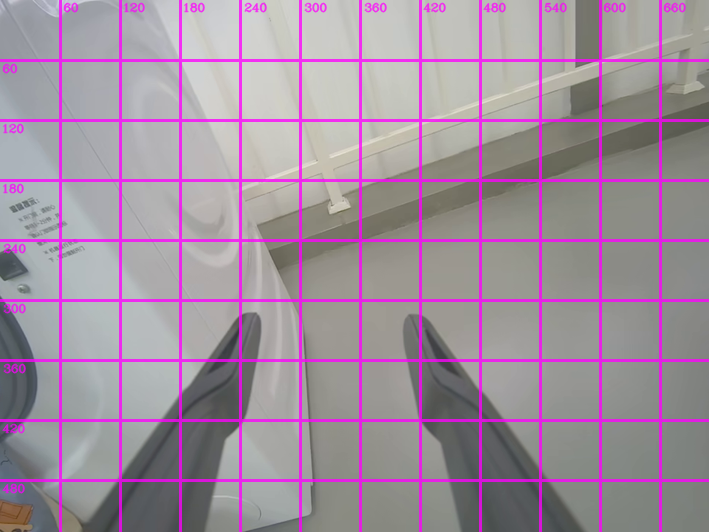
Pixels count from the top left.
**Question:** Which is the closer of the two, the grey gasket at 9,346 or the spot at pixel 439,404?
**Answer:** The spot at pixel 439,404

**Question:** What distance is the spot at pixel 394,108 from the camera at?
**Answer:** 1.203 m

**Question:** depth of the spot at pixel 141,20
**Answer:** 0.454 m

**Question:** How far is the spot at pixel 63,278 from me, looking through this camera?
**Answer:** 0.254 m

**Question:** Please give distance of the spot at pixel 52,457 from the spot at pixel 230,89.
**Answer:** 1.041 m

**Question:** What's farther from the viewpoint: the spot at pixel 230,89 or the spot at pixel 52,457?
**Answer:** The spot at pixel 230,89

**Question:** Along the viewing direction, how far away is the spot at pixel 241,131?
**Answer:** 1.144 m

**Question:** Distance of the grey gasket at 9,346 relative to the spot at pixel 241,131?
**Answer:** 0.989 m

